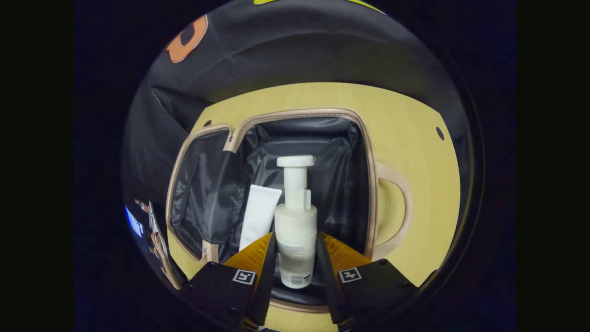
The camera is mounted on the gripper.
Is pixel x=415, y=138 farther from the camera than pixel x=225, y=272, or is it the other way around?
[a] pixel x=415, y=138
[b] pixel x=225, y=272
a
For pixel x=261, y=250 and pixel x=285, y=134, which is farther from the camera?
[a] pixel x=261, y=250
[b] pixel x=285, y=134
b
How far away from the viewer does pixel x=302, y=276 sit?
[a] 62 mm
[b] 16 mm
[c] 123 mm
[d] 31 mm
c
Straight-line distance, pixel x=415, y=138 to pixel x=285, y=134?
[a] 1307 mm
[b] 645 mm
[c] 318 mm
c
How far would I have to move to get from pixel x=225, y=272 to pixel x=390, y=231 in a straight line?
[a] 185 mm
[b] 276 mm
b
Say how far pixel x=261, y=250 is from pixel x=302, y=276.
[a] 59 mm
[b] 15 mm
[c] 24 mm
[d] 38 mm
a
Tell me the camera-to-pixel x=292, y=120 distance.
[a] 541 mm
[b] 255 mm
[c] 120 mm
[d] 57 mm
b
